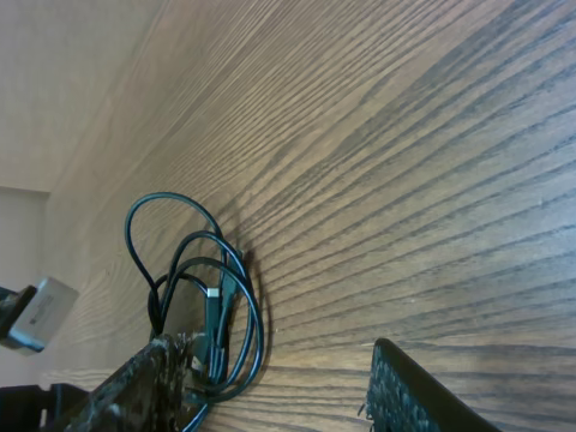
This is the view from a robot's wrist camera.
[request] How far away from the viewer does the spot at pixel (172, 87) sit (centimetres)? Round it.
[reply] 38 centimetres.
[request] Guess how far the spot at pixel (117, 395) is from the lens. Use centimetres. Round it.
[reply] 6 centimetres.
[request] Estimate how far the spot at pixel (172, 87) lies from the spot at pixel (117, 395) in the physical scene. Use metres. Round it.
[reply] 0.36 metres.
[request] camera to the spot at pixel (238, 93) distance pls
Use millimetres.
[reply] 284 millimetres.
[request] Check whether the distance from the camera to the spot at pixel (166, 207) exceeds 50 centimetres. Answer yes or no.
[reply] No.
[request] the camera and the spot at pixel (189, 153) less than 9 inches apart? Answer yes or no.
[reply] No.
